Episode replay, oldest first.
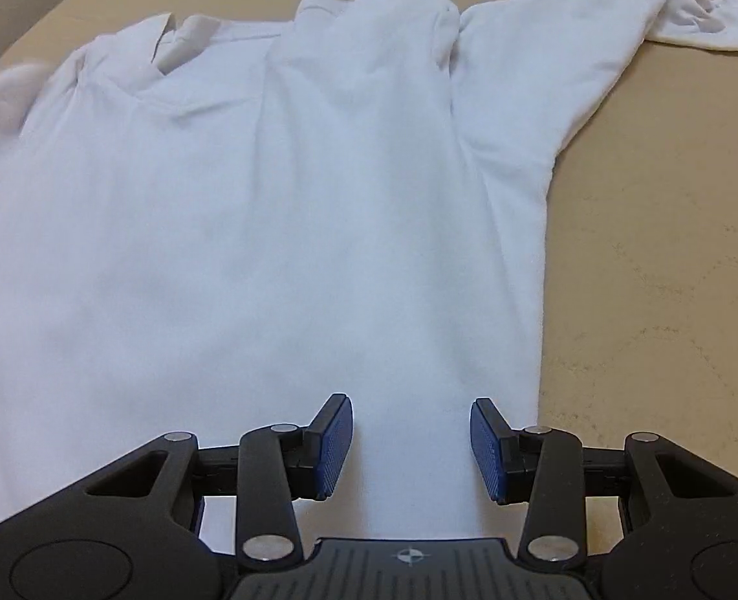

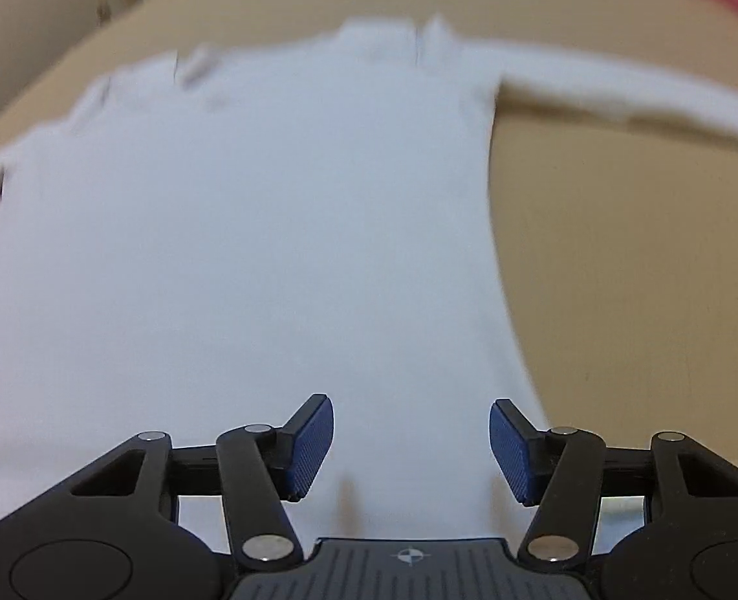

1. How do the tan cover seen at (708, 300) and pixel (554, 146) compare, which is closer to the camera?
the tan cover seen at (708, 300)
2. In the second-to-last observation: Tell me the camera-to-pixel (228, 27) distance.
approx. 0.333 m
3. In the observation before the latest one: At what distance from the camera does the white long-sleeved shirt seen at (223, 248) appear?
approx. 0.226 m
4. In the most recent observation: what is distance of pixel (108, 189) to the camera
approx. 0.391 m
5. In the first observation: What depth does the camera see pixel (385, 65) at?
approx. 0.265 m
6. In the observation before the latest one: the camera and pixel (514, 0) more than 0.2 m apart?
yes
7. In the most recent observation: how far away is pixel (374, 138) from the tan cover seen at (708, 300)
approx. 0.273 m
